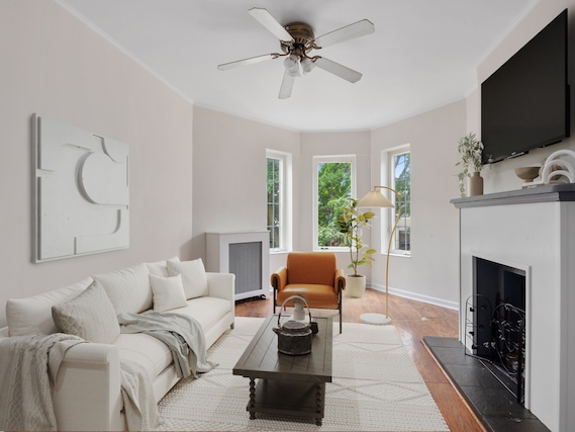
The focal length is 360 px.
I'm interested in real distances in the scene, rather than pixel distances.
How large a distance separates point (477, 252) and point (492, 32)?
1.84 metres

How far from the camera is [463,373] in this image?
267 centimetres

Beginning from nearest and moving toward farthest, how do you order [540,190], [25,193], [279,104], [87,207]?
[540,190]
[25,193]
[87,207]
[279,104]

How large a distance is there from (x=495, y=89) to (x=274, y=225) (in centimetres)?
398

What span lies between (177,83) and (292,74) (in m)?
1.88

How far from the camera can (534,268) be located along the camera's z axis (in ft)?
6.91

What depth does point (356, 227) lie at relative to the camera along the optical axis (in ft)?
18.8

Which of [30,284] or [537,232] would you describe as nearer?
[537,232]

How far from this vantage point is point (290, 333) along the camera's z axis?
2.36 meters

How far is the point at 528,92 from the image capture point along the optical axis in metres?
2.50

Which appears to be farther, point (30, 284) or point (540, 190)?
point (30, 284)

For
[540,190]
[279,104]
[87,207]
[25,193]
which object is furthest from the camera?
[279,104]

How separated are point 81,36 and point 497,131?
344 centimetres

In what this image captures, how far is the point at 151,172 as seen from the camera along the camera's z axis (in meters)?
3.92

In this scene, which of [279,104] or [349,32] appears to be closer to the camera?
[349,32]

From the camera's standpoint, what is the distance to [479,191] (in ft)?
10.4

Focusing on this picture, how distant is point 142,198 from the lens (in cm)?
376

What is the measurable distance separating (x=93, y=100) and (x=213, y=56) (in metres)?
1.18

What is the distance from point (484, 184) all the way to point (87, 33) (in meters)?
3.75

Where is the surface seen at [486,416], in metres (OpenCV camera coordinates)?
(1.18, 1.19, 2.10)

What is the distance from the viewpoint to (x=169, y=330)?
261cm

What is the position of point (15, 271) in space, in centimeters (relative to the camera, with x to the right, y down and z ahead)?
(-173, 35, 234)

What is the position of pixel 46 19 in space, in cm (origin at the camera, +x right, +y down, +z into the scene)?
(-167, -136, 255)
